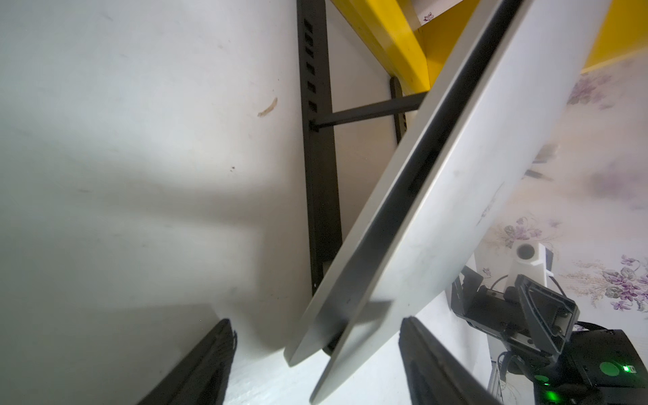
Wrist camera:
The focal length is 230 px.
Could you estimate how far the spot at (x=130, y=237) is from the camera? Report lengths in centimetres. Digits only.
7.8

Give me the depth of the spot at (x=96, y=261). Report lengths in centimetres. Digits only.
7.1

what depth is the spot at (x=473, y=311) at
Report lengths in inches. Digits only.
13.1

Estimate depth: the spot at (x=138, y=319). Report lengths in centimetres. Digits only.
7.6

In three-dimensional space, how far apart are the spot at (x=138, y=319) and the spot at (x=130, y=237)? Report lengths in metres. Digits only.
0.026

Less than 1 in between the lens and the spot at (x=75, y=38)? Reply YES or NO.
NO

